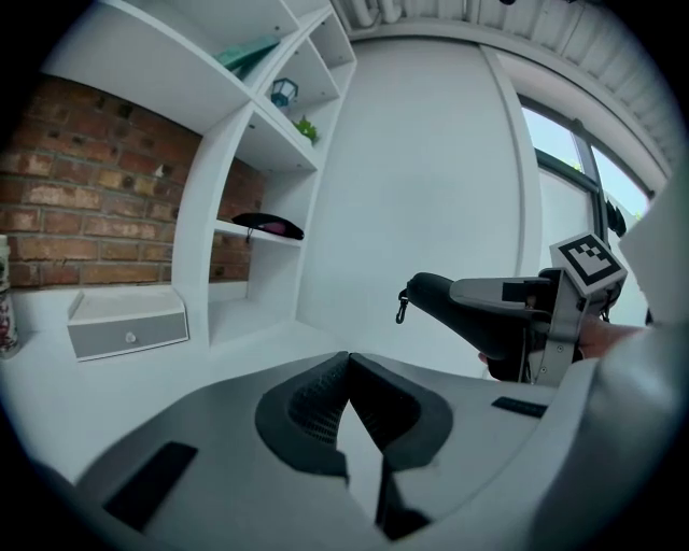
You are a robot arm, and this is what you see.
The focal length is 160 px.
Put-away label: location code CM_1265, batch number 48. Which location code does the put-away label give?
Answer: The location code is CM_1265.
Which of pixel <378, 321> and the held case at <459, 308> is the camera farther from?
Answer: Pixel <378, 321>
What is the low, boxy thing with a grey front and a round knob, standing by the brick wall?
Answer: It is a small drawer unit.
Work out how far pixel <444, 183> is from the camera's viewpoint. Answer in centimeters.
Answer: 49.4 cm
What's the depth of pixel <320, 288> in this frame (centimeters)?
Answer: 64.6 cm
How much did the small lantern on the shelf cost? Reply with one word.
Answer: Unknown
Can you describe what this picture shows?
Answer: A wide-angle gripper view shows a white desk and shelving unit against a brick wall, with another gripper on the right holding a black case.
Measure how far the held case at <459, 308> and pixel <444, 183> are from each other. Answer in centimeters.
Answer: 55.0 cm
